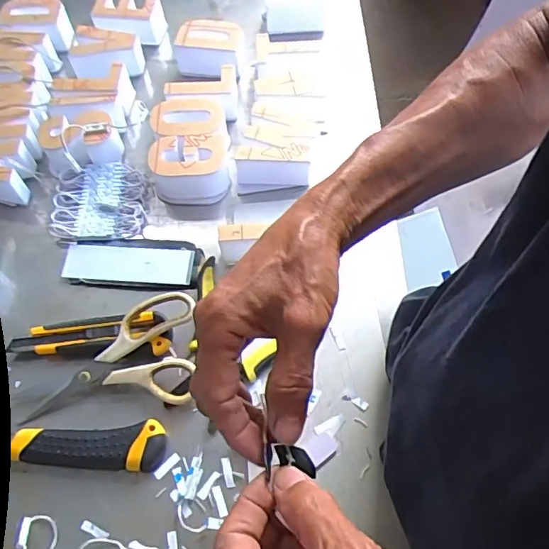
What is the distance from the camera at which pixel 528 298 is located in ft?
0.856

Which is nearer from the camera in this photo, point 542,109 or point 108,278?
point 542,109

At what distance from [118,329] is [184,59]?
379 millimetres

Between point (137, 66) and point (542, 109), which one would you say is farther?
point (137, 66)

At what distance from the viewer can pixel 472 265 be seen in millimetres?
343

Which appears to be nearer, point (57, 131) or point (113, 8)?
point (57, 131)

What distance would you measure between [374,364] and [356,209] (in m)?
0.227

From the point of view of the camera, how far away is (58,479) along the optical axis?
458 millimetres

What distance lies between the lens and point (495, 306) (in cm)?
28.0

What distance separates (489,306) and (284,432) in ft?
0.426

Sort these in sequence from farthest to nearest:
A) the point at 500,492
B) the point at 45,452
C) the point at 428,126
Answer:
1. the point at 45,452
2. the point at 428,126
3. the point at 500,492

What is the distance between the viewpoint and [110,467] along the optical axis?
1.508 feet

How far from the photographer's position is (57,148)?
1.912 feet

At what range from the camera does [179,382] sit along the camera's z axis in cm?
49.4

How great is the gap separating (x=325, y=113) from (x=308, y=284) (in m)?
0.414

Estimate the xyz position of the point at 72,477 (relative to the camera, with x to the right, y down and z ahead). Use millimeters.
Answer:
(-177, 179, 459)

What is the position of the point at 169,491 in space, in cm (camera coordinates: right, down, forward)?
(-9.1, 18.8, 45.2)

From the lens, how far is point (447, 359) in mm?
302

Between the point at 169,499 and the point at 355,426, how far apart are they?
6.81 inches

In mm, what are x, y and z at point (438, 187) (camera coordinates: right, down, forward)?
(111, -59, 352)

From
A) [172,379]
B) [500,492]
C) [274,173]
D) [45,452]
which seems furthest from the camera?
[274,173]

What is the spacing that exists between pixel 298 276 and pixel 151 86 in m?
0.522

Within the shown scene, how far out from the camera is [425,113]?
32.9 centimetres
